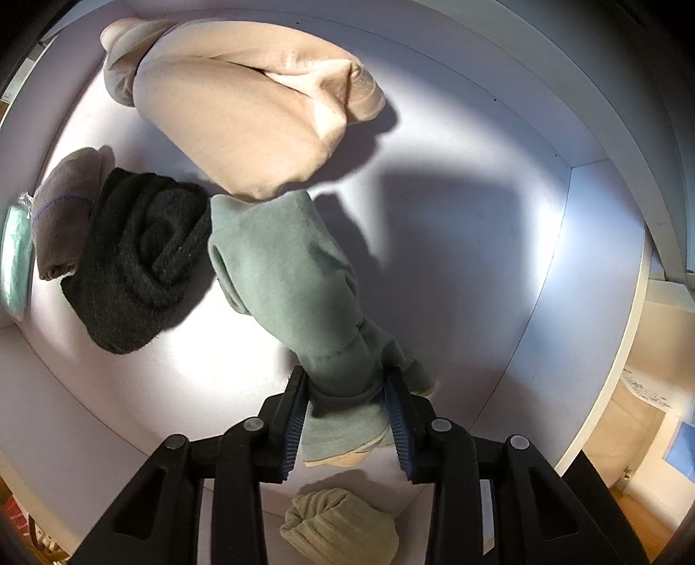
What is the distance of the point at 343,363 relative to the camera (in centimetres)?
9.7

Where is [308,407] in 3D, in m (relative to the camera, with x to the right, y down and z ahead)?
(-0.015, 0.043, 0.104)

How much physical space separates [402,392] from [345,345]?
0.026 metres

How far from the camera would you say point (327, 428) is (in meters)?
0.105

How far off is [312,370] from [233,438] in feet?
0.137

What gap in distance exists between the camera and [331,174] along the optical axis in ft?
0.477

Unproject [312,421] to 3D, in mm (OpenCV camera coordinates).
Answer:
(-14, 50, 105)

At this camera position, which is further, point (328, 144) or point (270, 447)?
point (328, 144)

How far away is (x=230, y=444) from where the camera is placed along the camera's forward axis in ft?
0.199

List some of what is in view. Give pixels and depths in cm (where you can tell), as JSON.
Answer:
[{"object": "white shelf", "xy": [456, 261]}, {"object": "black knit roll", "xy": [139, 257]}, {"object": "grey-green rolled cloth", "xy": [287, 278], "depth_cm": 8.7}, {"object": "pale green packet", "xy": [15, 261]}, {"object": "olive rolled cloth", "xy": [339, 526]}, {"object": "brown roll", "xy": [65, 209]}]

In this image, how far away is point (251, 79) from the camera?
8.9 cm

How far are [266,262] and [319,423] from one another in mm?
69

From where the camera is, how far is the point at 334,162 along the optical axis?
0.145 meters

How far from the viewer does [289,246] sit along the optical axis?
0.285ft

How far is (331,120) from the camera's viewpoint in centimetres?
10.0

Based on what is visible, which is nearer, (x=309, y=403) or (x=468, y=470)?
(x=468, y=470)

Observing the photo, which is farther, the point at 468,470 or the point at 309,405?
the point at 309,405

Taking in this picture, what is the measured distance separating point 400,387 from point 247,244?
0.074 metres
